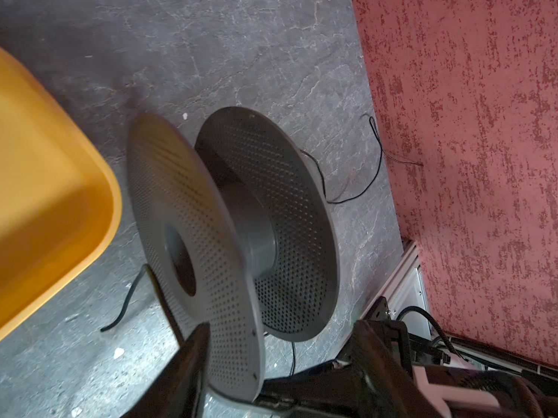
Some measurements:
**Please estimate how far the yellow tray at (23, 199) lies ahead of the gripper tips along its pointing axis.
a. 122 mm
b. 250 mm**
a

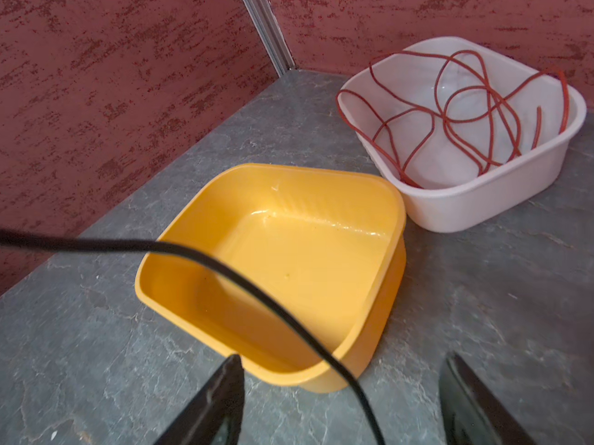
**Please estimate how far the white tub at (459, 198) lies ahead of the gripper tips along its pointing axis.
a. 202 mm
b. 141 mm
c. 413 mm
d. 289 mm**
b

